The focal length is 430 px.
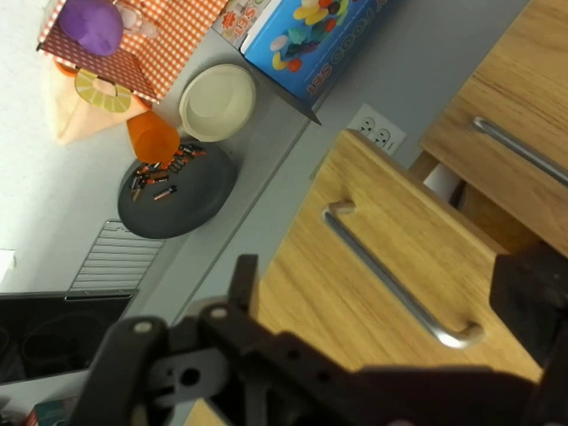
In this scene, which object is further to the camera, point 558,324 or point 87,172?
point 87,172

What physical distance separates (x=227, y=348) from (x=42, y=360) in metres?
1.171

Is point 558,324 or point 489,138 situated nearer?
point 558,324

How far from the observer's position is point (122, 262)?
39.32 inches

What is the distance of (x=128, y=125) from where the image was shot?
762mm

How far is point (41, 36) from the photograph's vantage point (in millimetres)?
516

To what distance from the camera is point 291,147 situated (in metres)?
0.898

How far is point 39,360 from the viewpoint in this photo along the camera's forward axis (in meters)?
1.061

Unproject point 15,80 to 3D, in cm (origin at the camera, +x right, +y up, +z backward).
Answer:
(-38.3, 18.9, -62.4)

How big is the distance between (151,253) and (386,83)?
649mm

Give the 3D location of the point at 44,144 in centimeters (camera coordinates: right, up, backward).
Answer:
(-38.9, 11.2, -71.1)

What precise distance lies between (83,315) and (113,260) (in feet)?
0.590

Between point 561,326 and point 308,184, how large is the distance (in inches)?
29.53

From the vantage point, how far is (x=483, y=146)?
1.005 ft

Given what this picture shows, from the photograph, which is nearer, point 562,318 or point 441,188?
point 562,318

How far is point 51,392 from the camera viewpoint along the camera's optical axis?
1175mm

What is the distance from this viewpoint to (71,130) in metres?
0.709
